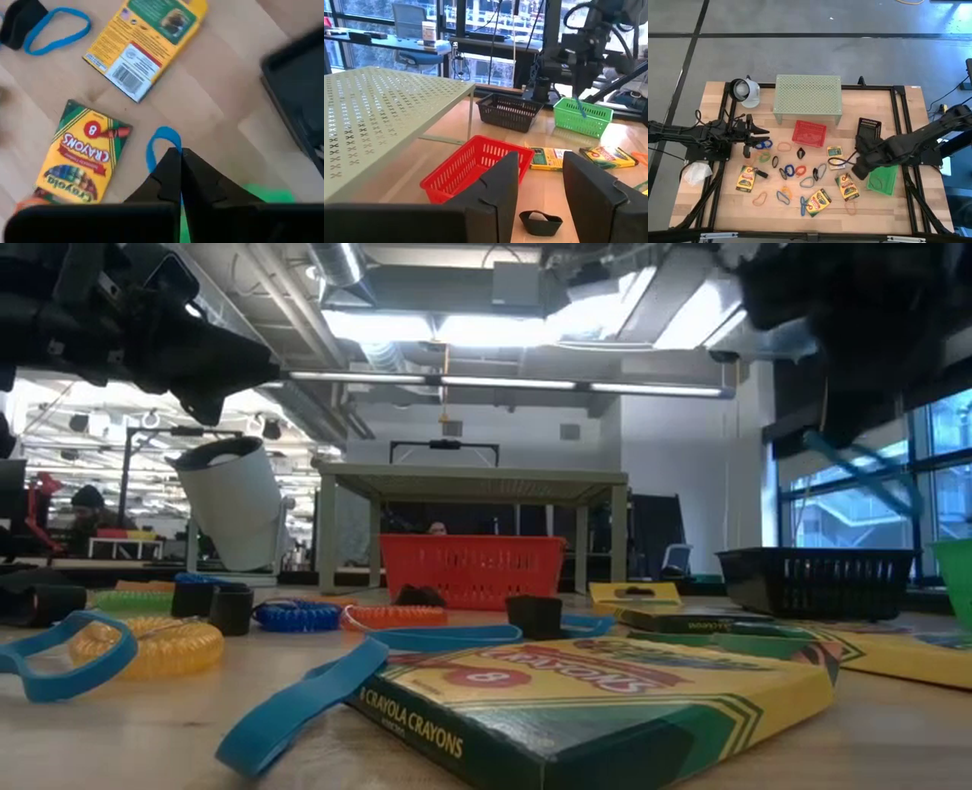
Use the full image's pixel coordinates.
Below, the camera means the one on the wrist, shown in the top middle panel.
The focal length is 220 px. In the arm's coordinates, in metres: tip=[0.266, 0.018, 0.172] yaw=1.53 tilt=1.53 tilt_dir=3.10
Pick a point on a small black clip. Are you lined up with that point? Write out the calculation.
Small black clip: pixel (541, 221)
Where the gripper would land if lowered straight down: (524, 240)
Error right in the picture ≈ 0.041 m
Error up in the picture ≈ 0.120 m
Picture right, in the arm's axes = (cos(yaw), sin(yaw)) = (cos(1.53), sin(1.53)) = (0.041, 0.999)
Picture up, in the arm's axes = (-sin(yaw), cos(yaw)) = (-0.999, 0.041)
Move = error right · picture right + error up · picture up = 0.041 · (0.041, 0.999) + 0.120 · (-0.999, 0.041) = (-0.118, 0.046) m
Goal = tip + move = (0.266, 0.018) + (-0.118, 0.046) = (0.148, 0.064) m
Length of the move = √((-0.118)² + 0.046²) = 0.127 m
Lined up (within 0.02 m)? 0.127 ≥ 0.02, so no
